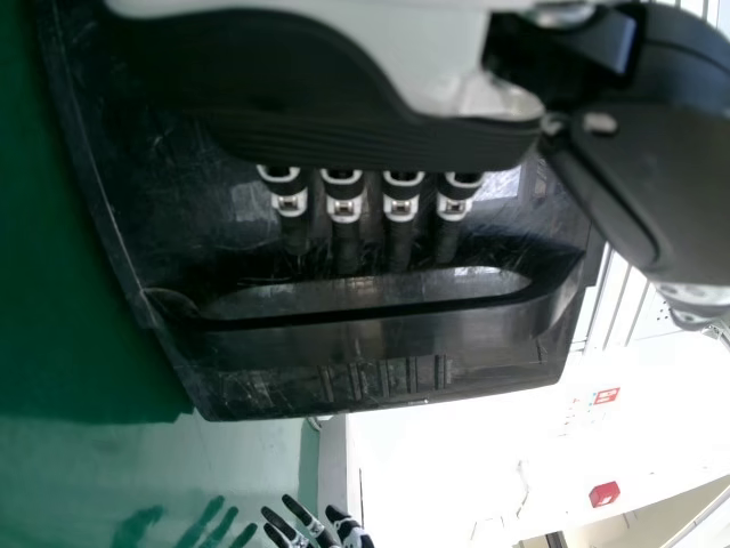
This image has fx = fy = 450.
How is the exposure in the bright background on the right side of the photo?
It is overexposed, with much of the background washed out to white.
What condition is the surface of the black plastic object in?
Scratched and scuffed
Determine whether point (258, 387) is positioned at a distance of less than 6 in from the camera. Format: JSON
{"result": false}
Is there a robotic hand visible near the bottom edge of the photo?
Yes, the dark fingers of a robotic hand can be seen at the bottom edge.
Give the depth of the handle at (365, 337) relative to the camera. In inches, please. Format: JSON
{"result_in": 7.5}
